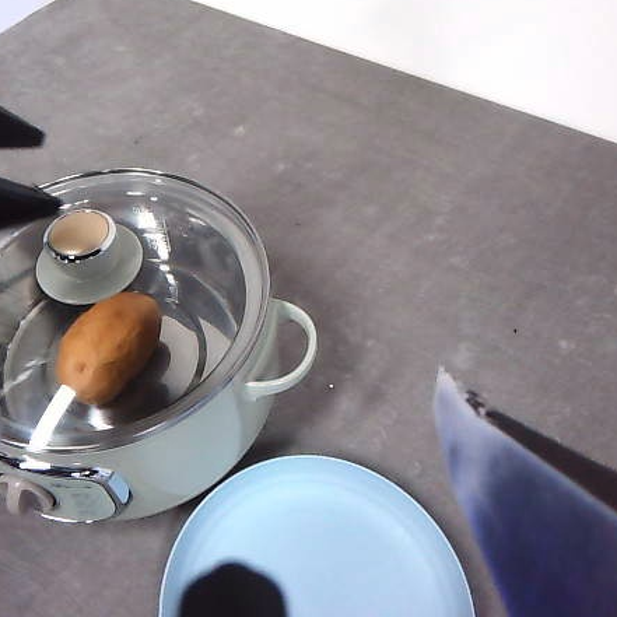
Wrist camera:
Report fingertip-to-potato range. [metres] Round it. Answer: Roughly 0.33 metres
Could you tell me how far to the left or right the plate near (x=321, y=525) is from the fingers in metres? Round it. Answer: Right by 0.07 metres
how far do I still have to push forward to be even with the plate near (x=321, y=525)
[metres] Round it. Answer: Roughly 0.24 metres
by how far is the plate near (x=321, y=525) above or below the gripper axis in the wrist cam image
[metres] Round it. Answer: Down by 0.26 metres
